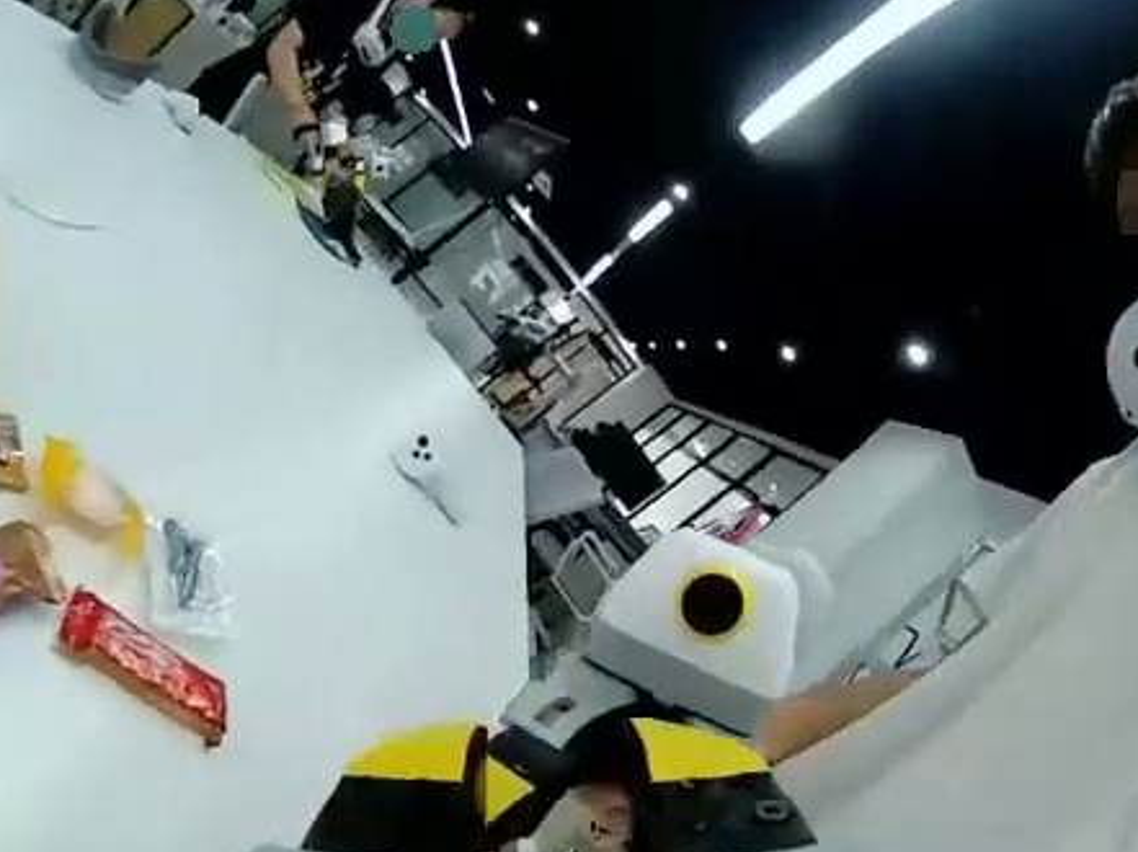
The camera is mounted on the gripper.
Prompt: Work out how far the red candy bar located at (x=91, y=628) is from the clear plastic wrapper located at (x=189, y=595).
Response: ~6.8 centimetres

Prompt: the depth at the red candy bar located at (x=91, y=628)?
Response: ~15.5 centimetres

